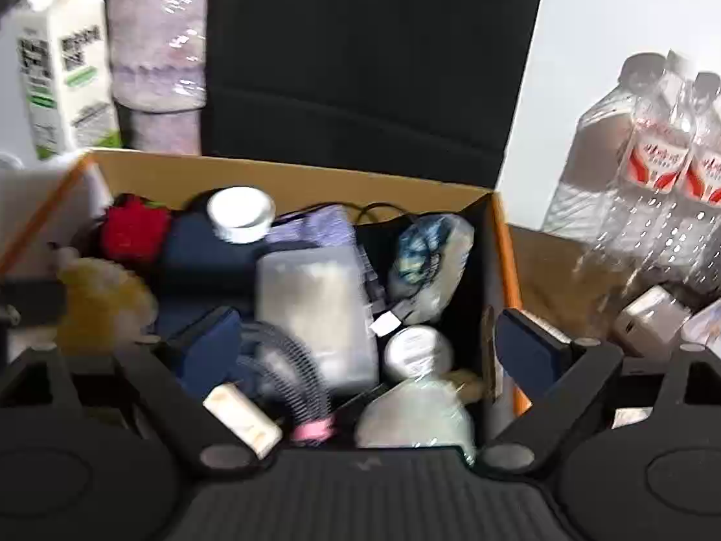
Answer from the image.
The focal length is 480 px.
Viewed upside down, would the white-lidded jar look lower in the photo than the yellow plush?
yes
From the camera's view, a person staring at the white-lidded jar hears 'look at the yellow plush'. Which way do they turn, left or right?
left
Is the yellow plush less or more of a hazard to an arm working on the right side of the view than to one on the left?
less
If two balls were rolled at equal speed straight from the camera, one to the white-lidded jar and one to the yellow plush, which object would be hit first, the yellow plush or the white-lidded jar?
the yellow plush
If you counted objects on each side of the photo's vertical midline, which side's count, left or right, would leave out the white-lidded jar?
right
